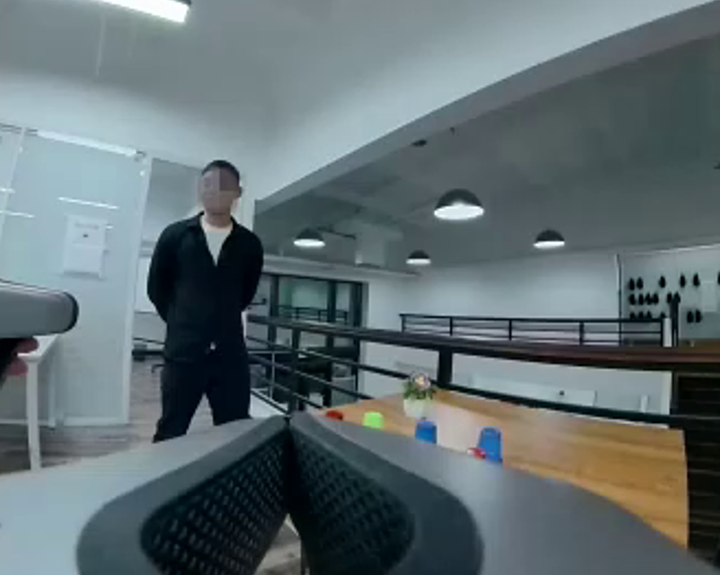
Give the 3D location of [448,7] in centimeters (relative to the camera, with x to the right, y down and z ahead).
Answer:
(48.6, -132.2, 130.7)

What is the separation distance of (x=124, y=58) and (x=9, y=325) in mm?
3239

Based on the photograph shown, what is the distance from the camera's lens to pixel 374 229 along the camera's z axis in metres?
5.77

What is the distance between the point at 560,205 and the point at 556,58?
4.29 meters

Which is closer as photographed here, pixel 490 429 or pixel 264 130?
pixel 490 429

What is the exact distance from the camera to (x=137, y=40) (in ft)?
6.30

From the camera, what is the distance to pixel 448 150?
12.430ft

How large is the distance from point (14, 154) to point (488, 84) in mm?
3086

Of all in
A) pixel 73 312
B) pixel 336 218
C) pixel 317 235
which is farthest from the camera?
pixel 336 218

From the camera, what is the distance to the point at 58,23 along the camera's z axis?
56.93 inches

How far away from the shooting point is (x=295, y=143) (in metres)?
2.44

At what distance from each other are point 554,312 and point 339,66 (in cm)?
471.2

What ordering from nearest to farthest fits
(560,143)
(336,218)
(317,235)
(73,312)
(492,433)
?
(73,312)
(492,433)
(560,143)
(317,235)
(336,218)

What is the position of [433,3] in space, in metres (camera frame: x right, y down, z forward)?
(0.436, -1.421, 1.374)

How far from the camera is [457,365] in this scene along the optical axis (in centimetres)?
620.6

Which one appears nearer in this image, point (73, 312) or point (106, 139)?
point (73, 312)

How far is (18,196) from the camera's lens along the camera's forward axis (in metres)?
1.59

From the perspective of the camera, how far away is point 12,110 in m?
1.47

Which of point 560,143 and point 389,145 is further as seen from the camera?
point 560,143

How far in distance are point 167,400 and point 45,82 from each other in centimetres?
266.0

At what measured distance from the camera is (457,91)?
1319mm

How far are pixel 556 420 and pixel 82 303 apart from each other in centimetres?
285.2

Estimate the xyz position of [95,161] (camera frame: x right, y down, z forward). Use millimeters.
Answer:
(-2029, -976, 1967)
